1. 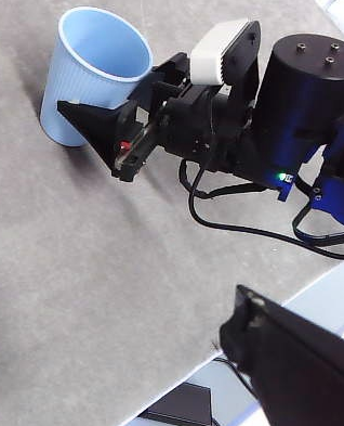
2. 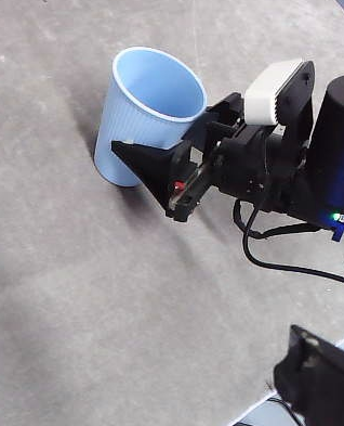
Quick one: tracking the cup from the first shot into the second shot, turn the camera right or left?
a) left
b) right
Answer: b
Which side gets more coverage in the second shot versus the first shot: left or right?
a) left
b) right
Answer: a
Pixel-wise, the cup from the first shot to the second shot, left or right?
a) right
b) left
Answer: a
